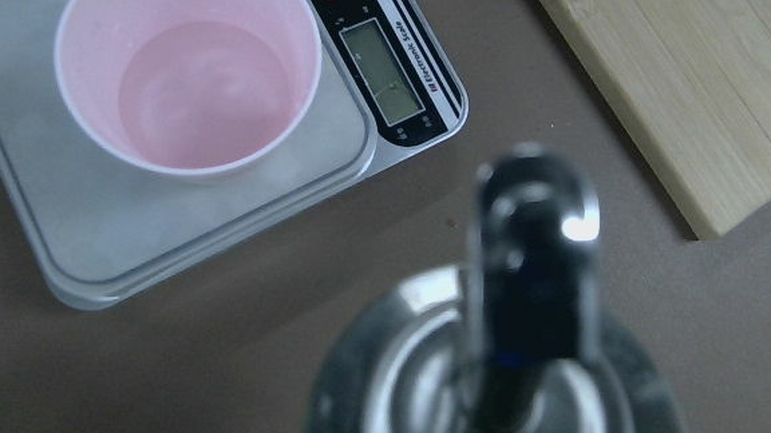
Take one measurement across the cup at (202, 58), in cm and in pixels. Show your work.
Physical size ≈ 7.7 cm
Opposite edges: (58, 30), (318, 82)
Size in the image = sqrt((318 - 58)^2 + (82 - 30)^2) = 265 px
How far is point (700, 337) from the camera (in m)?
0.325
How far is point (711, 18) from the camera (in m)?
0.358
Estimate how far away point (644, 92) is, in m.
0.337
